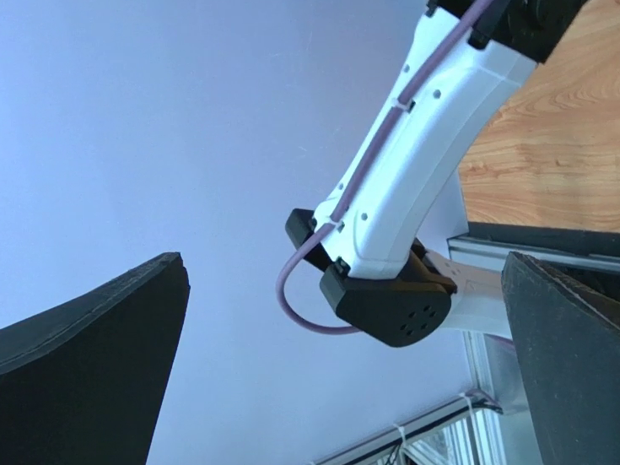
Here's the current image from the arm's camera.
Between the spot at pixel [51, 319] and the spot at pixel [223, 391], the one closer to the camera is the spot at pixel [51, 319].
Along the camera's viewing axis, the spot at pixel [498, 173] is 79 centimetres out.
The spot at pixel [221, 155] has a depth from the camera of 81 centimetres.
Relative to the camera, the spot at pixel [396, 354] sits at a depth of 93 centimetres.
The distance between the lens and the spot at pixel [385, 146] is 35 centimetres.
